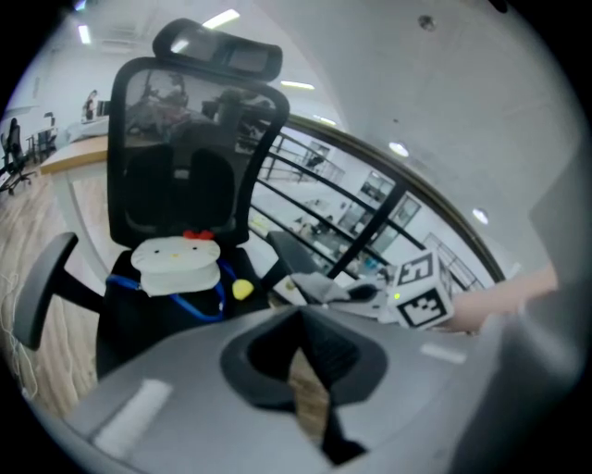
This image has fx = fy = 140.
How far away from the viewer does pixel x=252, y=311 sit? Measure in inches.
14.2 inches
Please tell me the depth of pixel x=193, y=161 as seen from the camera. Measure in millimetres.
290 millimetres
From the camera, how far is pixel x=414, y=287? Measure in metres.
0.125 metres
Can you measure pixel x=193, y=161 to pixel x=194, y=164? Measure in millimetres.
8 millimetres
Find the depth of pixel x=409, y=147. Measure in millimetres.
2901 millimetres
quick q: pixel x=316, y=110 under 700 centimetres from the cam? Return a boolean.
true
